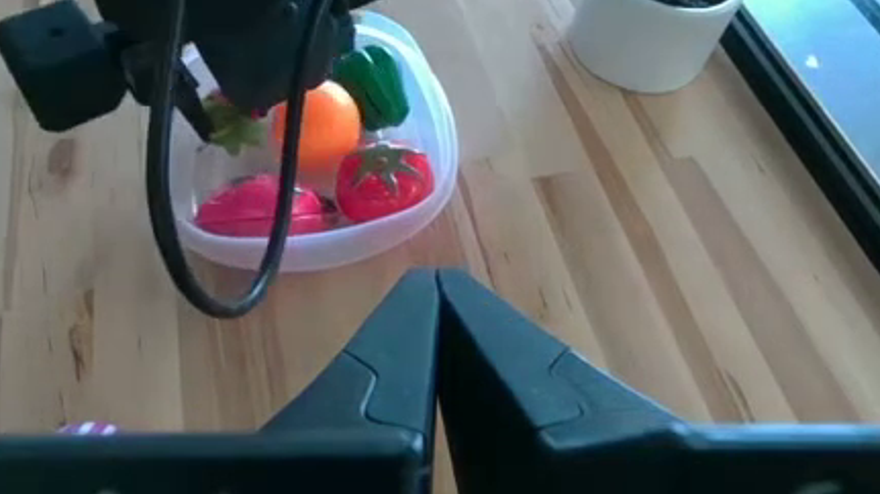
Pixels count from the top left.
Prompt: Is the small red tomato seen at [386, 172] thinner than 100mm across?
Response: Yes.

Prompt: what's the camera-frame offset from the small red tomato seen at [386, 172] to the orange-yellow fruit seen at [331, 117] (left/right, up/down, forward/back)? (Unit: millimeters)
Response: 31mm to the left; 31mm up; 1mm back.

